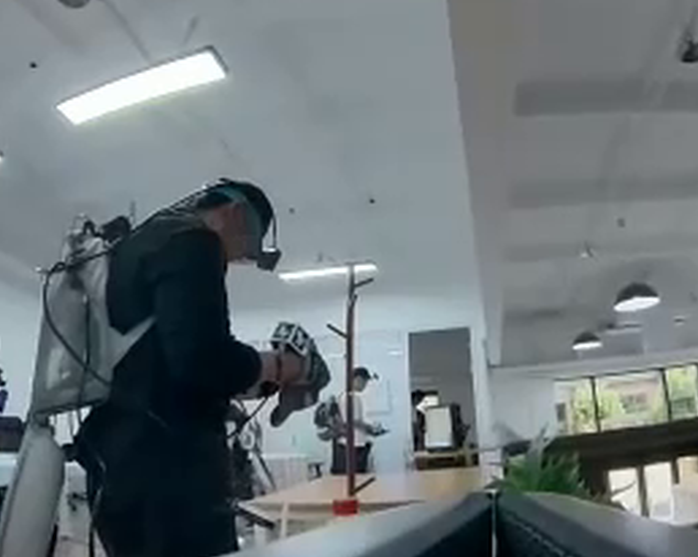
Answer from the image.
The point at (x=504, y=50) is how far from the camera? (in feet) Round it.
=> About 4 feet
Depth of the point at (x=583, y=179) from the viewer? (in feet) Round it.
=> About 14 feet
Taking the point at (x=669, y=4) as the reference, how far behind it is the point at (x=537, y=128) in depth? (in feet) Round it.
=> About 5 feet
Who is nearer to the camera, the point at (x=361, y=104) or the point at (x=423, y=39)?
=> The point at (x=423, y=39)
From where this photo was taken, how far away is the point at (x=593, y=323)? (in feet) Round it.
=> About 23 feet
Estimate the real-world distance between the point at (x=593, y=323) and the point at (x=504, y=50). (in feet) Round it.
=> About 24 feet
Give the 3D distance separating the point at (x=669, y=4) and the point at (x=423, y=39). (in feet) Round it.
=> About 6 feet
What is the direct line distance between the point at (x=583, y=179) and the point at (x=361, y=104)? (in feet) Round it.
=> About 9 feet
